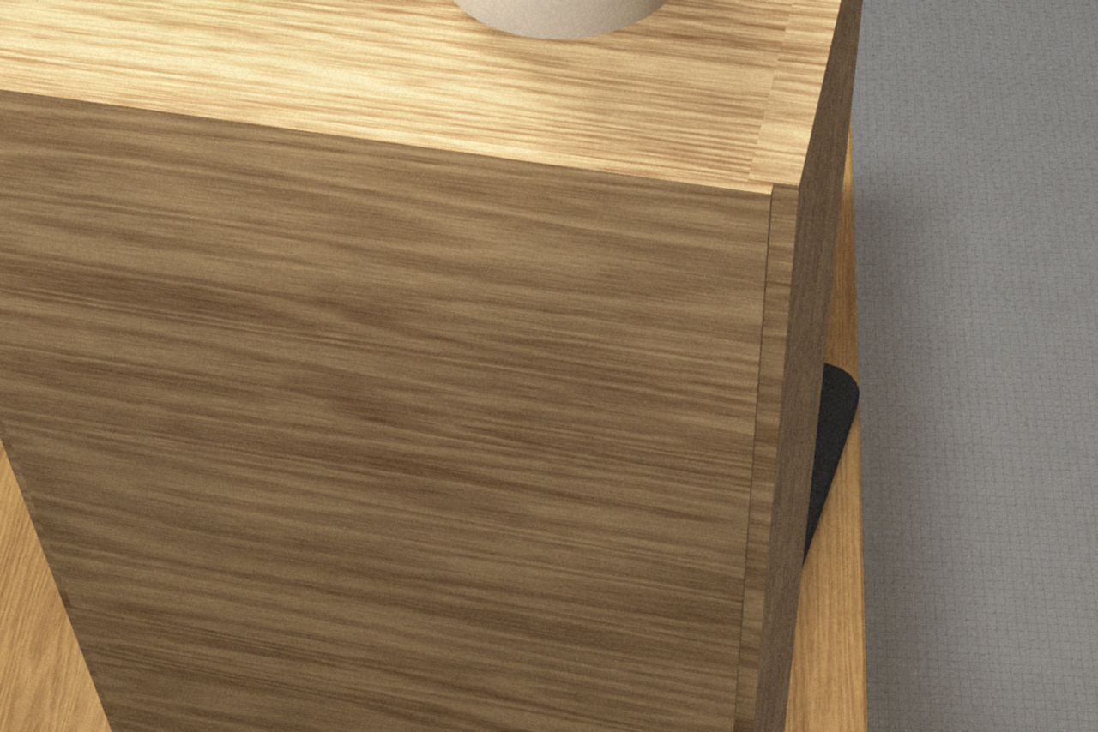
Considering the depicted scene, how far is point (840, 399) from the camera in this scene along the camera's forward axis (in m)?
1.236

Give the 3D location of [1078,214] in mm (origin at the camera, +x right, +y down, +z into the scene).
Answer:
(671, -192, 2448)

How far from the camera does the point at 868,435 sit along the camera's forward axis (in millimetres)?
2217

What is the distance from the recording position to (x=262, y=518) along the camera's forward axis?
575mm

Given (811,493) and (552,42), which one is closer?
(552,42)

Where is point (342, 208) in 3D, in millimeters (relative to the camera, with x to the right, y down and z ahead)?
(-50, -38, 468)

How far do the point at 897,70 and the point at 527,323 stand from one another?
225.5cm

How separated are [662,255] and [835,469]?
767mm

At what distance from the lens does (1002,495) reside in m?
2.151

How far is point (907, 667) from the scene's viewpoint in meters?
2.005

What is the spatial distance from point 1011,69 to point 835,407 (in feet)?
5.063

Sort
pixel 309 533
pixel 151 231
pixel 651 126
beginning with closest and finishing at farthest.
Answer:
pixel 651 126
pixel 151 231
pixel 309 533

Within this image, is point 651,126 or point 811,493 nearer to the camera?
point 651,126

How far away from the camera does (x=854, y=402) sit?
4.049ft

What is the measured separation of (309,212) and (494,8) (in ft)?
0.220

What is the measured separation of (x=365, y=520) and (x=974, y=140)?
6.915ft

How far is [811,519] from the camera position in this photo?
117.3 centimetres

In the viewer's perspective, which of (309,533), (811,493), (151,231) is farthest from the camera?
(811,493)

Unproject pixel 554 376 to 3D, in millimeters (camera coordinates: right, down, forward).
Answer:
(1, 3, 496)

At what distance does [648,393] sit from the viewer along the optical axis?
492mm

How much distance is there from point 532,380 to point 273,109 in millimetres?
98

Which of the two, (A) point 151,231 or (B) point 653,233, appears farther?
(A) point 151,231

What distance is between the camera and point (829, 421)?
4.016 feet
